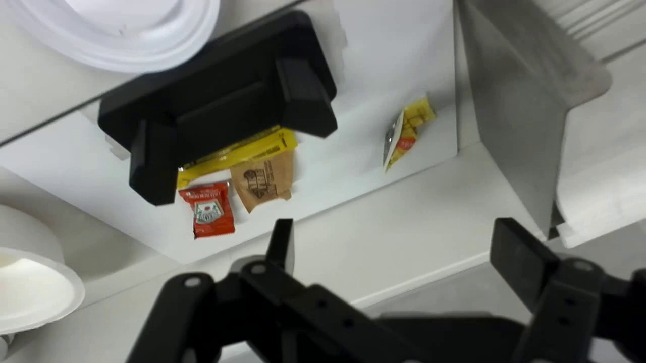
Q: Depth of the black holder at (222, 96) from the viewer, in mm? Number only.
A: 219
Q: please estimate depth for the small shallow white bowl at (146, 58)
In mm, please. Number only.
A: 196
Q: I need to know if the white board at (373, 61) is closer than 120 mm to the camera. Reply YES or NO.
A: NO
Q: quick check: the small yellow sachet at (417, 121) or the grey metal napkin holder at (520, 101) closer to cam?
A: grey metal napkin holder
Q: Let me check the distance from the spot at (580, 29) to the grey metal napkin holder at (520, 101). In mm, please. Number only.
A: 42
